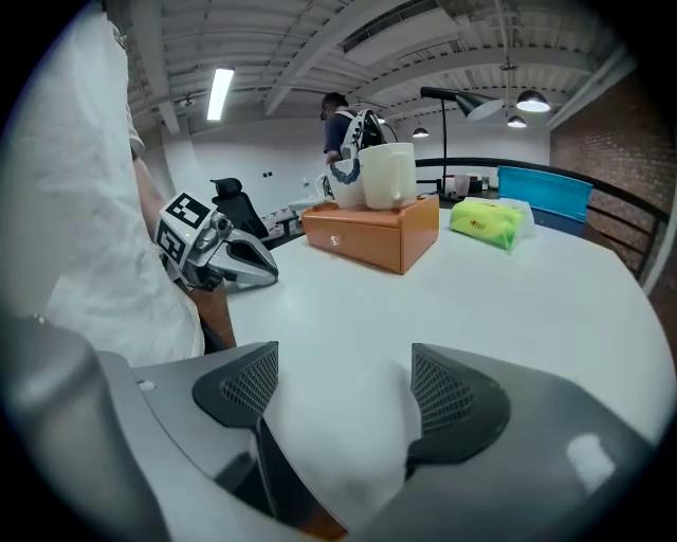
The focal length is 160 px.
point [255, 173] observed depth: 298.1 cm
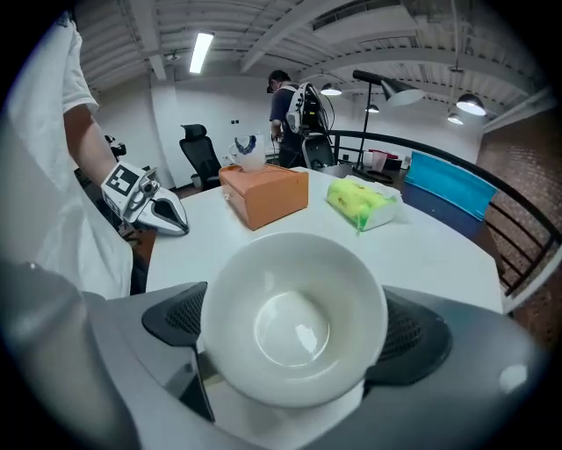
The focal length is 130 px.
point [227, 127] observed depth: 294.5 cm
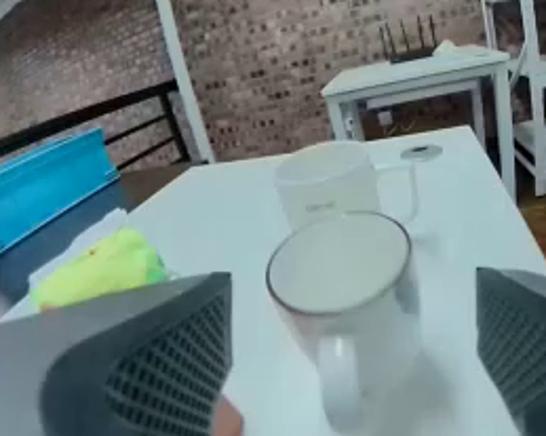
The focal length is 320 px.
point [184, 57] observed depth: 231.1 cm
